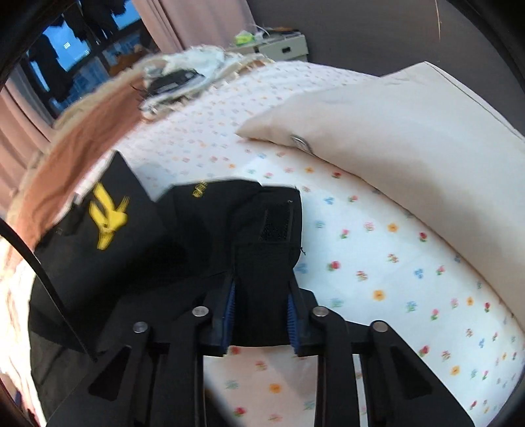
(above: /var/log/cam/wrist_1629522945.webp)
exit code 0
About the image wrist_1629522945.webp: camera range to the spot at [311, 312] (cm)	7.4
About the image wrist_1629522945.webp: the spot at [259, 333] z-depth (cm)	9.2
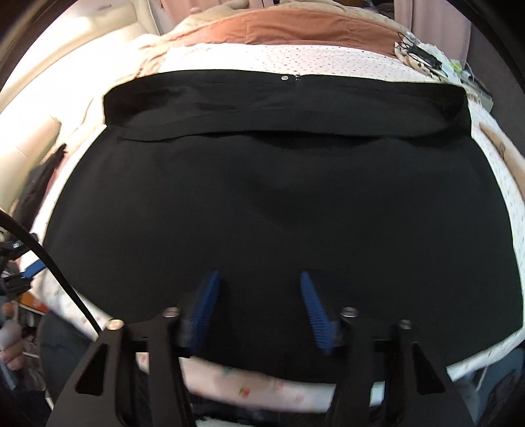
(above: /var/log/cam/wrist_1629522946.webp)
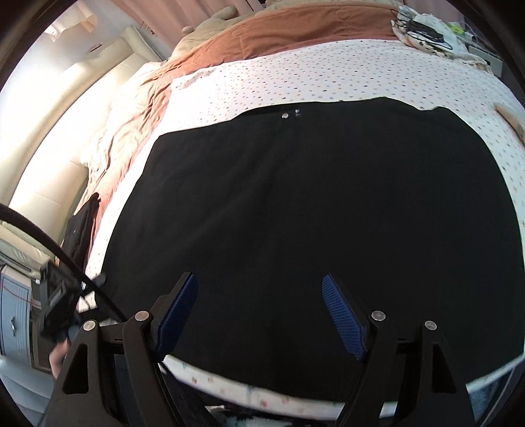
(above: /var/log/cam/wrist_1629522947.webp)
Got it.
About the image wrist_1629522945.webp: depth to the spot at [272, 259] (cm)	11.0
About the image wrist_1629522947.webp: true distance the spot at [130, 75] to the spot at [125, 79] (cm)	6.0
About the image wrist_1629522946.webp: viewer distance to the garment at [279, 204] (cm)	14.3
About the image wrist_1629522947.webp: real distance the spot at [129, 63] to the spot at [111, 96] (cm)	38.2
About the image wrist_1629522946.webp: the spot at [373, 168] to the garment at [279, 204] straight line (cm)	8.7
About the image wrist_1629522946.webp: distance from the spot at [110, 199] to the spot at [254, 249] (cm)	15.4
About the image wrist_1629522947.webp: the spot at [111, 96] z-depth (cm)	93.1
